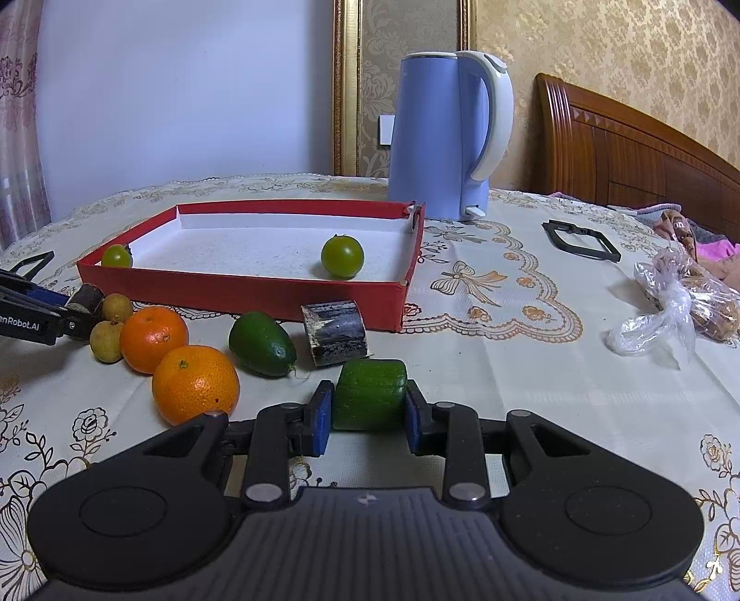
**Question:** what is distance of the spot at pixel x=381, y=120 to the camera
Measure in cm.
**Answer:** 87.2

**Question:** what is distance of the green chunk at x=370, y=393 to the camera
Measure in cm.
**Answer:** 12.8

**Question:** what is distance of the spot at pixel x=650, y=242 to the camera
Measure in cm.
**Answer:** 43.2

